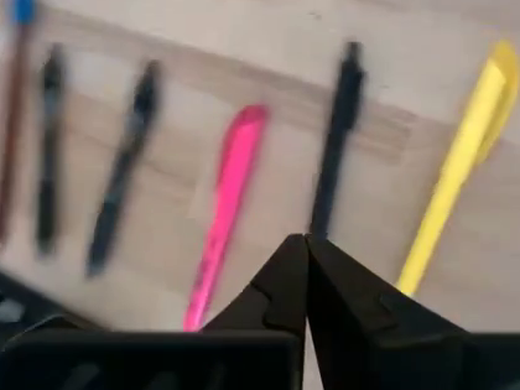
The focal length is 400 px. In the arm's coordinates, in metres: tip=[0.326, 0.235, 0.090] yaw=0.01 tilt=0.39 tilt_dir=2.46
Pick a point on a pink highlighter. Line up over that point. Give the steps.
Pink highlighter: pixel (227, 197)
Going straight down, the gripper lands at: (344, 195)
Offset right in the image ≈ -0.062 m
Offset up in the image ≈ -0.003 m
Image right, in the arm's axes = (cos(yaw), sin(yaw)) = (cos(0.01), sin(0.01)) = (1.000, 0.010)
Image up, in the arm's axes = (-sin(yaw), cos(yaw)) = (-0.010, 1.000)
Move = offset right × image right + offset up × image up = -0.062 × (1.000, 0.010) + (-0.003) × (-0.010, 1.000) = (-0.062, -0.004) m
New position = tip + move = (0.326, 0.235) + (-0.062, -0.004) = (0.264, 0.231) m
Distance to move = √((-0.062)² + (-0.004)²) = 0.062 m
Lined up already (within 0.02 m)? 0.062 ≥ 0.02, so no
